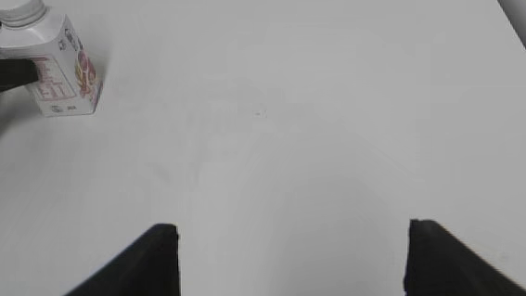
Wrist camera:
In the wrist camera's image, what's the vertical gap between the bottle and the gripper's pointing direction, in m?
up by 0.009 meters
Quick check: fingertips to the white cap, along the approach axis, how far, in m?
0.316 meters
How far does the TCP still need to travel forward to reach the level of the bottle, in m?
0.317 meters
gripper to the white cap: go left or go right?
left
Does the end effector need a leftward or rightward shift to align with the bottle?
left
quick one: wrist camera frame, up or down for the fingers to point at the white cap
up
